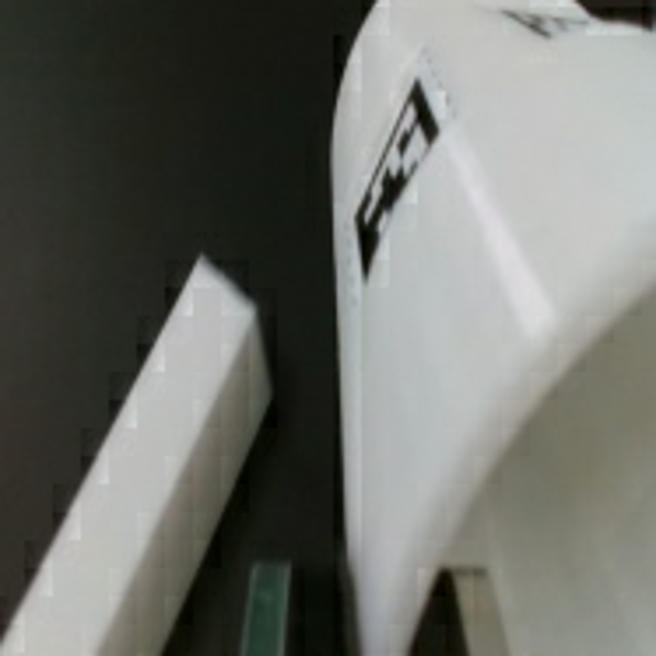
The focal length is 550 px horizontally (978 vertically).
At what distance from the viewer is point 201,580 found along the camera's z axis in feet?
0.544

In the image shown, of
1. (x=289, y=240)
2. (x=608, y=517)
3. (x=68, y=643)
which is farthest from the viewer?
(x=289, y=240)

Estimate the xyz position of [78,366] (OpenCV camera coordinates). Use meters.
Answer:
(-0.084, 0.007, 0.190)

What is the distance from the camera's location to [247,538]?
16.8cm

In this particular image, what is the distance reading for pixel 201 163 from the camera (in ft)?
0.693

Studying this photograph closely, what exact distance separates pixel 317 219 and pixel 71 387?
8.9 centimetres

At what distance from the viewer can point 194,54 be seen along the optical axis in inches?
8.97

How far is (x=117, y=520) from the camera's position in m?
0.142

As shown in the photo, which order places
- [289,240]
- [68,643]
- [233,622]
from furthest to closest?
[289,240] > [233,622] > [68,643]

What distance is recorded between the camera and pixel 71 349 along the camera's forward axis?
192mm

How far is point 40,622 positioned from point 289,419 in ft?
0.244

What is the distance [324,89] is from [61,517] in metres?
0.126

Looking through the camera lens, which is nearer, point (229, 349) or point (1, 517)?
point (229, 349)

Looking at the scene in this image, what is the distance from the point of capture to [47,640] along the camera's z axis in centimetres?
13.5

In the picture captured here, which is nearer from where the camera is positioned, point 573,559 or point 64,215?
point 573,559

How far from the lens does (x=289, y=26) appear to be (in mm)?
229

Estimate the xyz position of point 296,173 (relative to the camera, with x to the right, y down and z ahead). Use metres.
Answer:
(-0.012, -0.033, 0.207)

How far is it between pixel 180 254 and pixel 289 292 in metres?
0.041

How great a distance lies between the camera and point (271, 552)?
166mm

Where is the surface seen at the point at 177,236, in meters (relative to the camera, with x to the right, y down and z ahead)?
(-0.055, -0.019, 0.202)

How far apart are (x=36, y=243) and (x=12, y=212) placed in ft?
0.048
